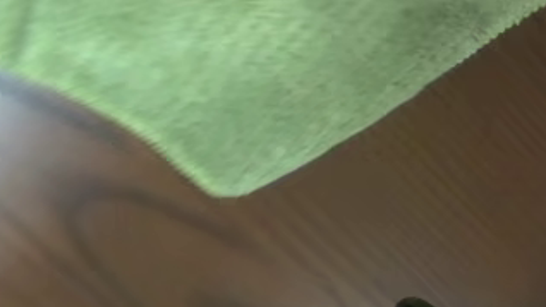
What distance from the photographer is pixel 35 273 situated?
0.915ft

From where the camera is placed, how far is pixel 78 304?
29.1cm

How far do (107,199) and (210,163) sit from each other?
0.179ft

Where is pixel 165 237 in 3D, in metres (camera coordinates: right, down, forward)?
(-0.054, 0.041, 0.272)

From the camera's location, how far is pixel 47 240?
0.879ft

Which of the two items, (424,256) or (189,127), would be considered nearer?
(189,127)

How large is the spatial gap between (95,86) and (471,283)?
8.12 inches

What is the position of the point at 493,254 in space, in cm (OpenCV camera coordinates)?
(10.1, 4.8, 29.0)

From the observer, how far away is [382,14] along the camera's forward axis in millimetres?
221

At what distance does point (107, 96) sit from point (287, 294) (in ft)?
0.46

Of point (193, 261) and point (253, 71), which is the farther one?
point (193, 261)

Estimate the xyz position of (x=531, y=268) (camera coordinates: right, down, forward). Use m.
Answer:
(0.120, 0.055, 0.296)

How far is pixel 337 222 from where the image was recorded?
10.79 inches

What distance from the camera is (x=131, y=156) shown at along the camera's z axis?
247 millimetres

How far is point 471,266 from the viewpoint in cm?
29.4

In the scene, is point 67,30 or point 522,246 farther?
point 522,246

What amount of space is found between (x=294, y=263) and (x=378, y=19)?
12.6 centimetres

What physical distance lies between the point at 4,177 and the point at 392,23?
0.601ft

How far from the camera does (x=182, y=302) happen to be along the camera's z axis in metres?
0.29

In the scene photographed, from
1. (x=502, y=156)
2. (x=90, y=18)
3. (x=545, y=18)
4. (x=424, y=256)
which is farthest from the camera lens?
(x=424, y=256)

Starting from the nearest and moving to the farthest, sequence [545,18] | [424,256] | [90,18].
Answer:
[90,18], [545,18], [424,256]

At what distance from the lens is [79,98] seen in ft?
0.75

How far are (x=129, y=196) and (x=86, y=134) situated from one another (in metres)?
0.04
